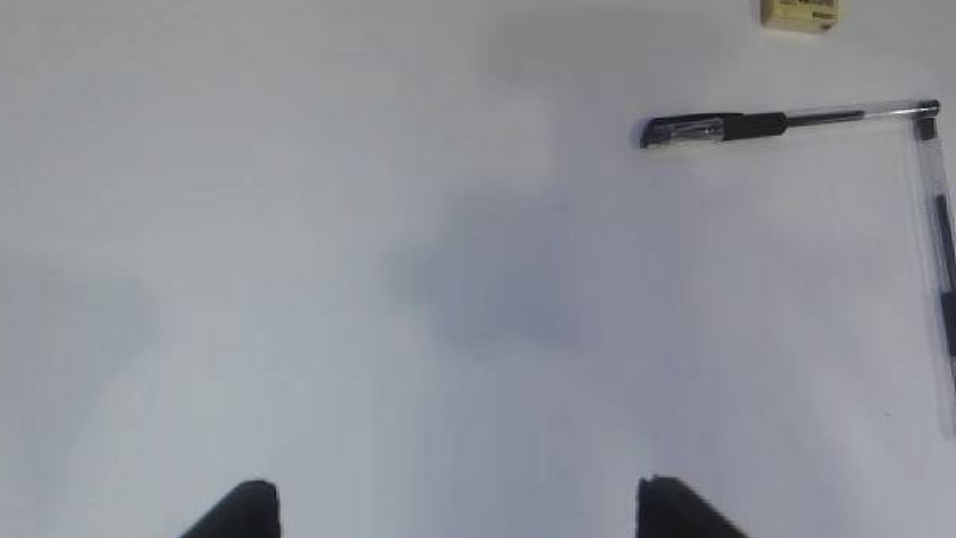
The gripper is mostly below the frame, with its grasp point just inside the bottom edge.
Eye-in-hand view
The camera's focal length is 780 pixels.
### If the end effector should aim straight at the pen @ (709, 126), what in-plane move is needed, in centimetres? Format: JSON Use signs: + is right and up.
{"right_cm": 11.3, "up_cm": 3.0}

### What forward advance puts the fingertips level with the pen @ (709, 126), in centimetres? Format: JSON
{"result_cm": 25.9}

